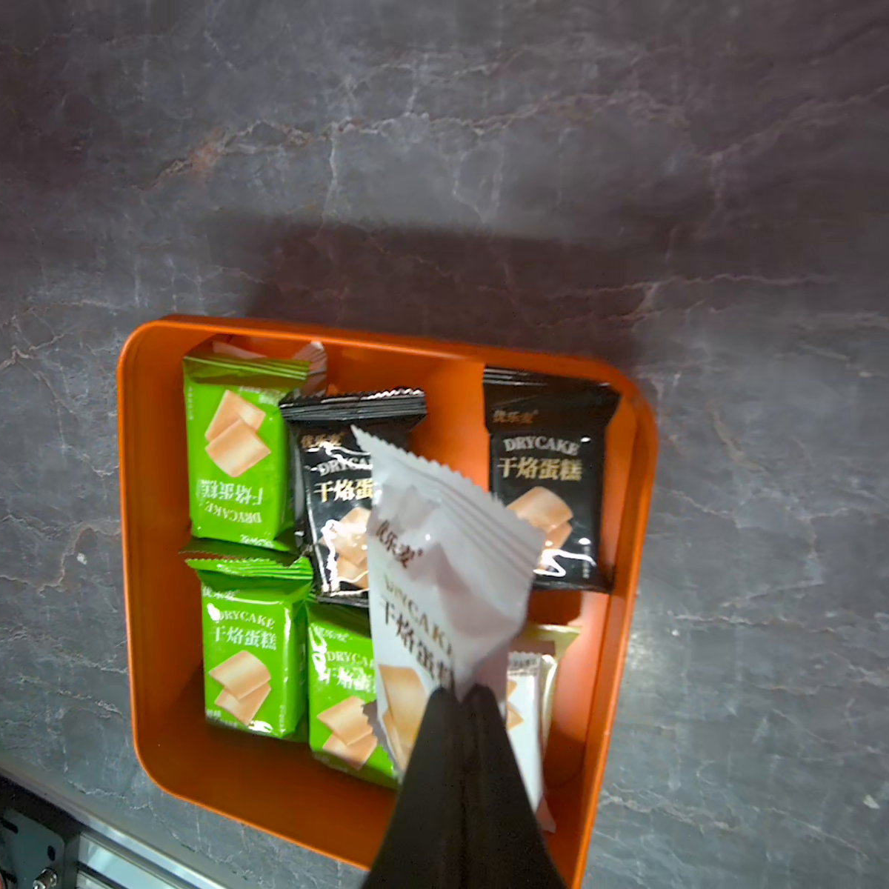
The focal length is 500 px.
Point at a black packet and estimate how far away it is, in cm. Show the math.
Location: (547, 415)
Opposite edges: (490, 476), (603, 481)
Size in pixels = √((603 - 490)² + (481 - 476)²) = 113 px
Actual size ≈ 4.3 cm
Distance from the camera = focal length × actual size / size in pixels = 500 × 4.3 / 113 = 19.0 cm
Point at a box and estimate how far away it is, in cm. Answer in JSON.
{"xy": [245, 776], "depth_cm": 21.8}
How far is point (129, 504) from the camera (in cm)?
19.1
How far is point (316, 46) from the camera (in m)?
0.20
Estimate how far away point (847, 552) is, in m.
0.18
